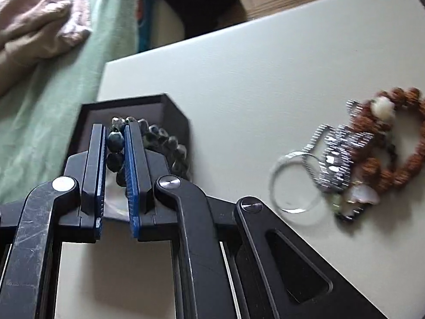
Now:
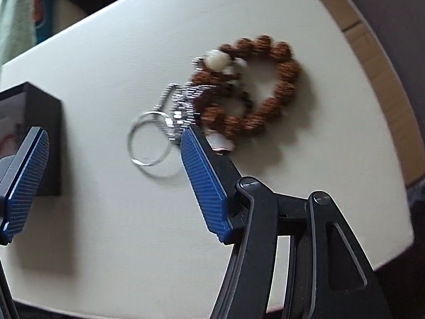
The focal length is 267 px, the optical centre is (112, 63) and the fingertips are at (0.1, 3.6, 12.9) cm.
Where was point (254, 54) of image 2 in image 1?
[404, 106]
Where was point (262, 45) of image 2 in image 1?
[414, 98]
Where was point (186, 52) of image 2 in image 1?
[337, 90]
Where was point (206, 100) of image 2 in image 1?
[368, 149]
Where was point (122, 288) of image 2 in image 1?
out of view
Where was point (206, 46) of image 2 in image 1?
[357, 89]
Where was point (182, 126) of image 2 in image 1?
[338, 174]
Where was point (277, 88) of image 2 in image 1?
[422, 146]
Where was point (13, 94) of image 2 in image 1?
[136, 103]
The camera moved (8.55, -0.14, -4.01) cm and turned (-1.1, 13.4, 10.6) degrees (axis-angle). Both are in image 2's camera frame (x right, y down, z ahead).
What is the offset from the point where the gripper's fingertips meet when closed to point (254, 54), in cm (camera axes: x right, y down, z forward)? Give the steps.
Match in image 1: (404, 106)
Lens distortion: too large to triangulate
Depth by eye: about 19.9 cm
Right of the camera: about 11.8 cm
Down from the camera: about -0.8 cm
Offset = (right, down, depth) - fingertips = (11.8, -0.8, 19.9) - (0.1, 3.6, 12.9) = (11.7, -4.4, 7.0) cm
Would closing now pinch that exact spot? no
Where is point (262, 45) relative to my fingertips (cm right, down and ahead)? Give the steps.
Match in image 1: (414, 98)
Lens distortion: too large to triangulate
Depth by eye: about 19.1 cm
Right of the camera: about 12.1 cm
Down from the camera: about -1.5 cm
Offset = (right, down, depth) - fingertips = (12.1, -1.5, 19.1) - (0.1, 3.6, 12.9) = (12.0, -5.1, 6.2) cm
Would closing now pinch that exact spot? no
